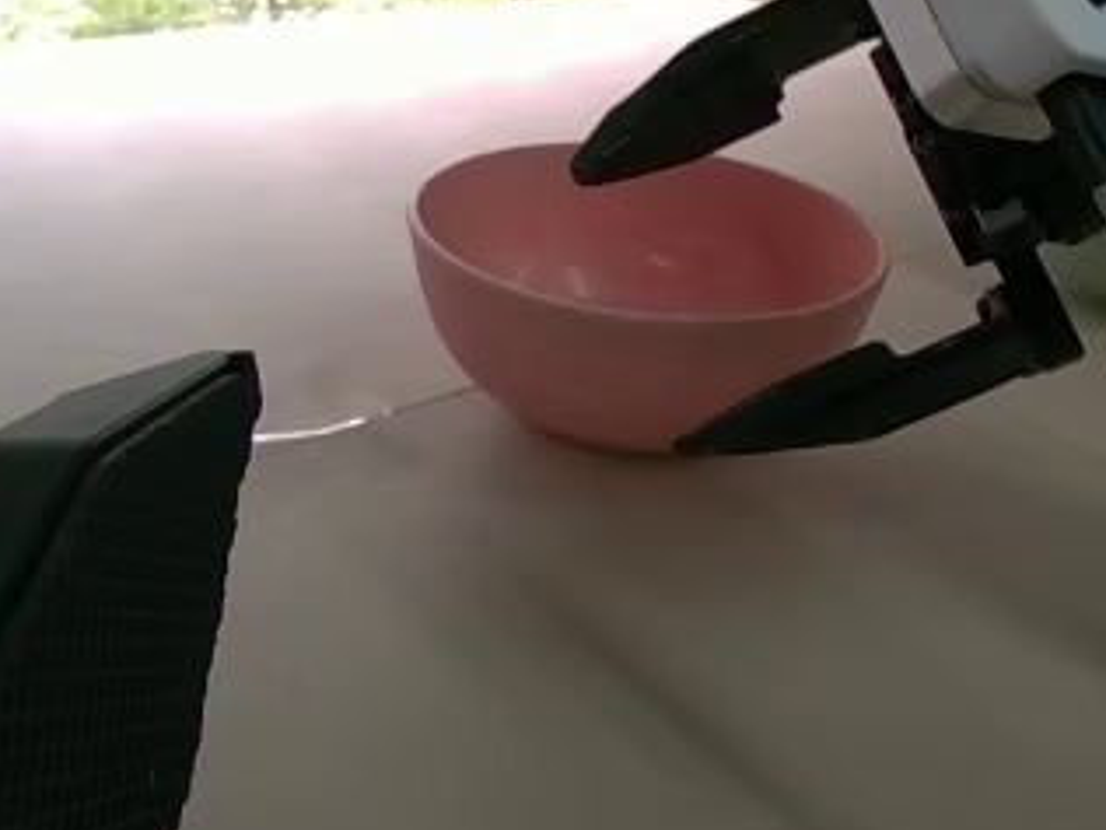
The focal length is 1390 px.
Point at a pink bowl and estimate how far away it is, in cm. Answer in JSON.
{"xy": [754, 257], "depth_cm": 40.8}
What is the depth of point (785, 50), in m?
0.271
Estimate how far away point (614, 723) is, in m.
0.272
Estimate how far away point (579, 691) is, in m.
0.280
